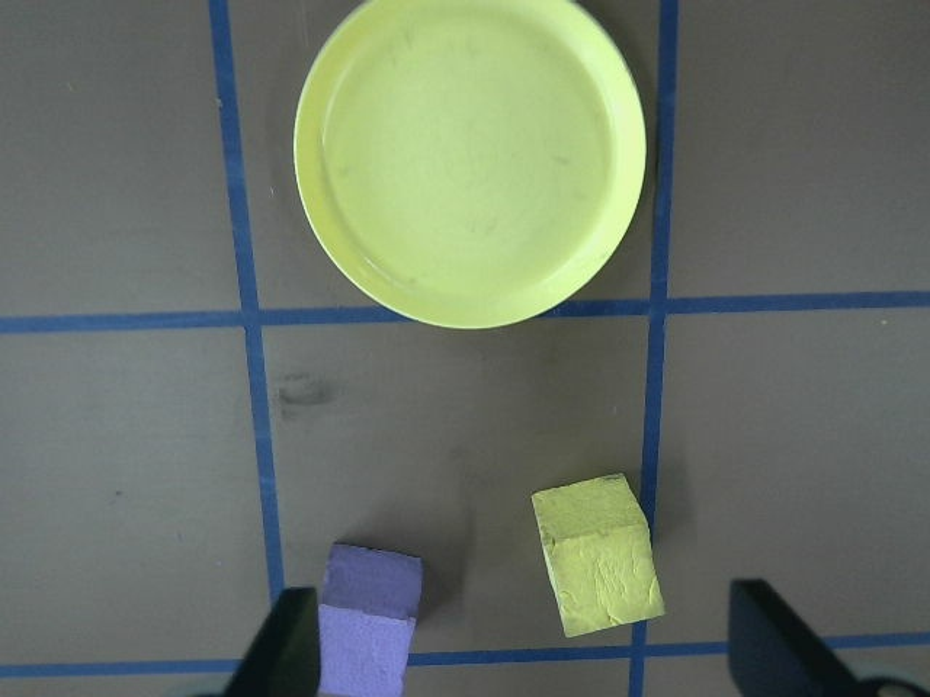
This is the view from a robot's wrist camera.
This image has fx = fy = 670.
Approaching the purple block at [369, 601] to sweep it apart from the yellow block at [592, 522]: come at it from the left or right, in camera terms? right
In the camera's view, should the gripper head right or left to get from the purple block at [369, 601] to the yellow block at [592, 522]? right
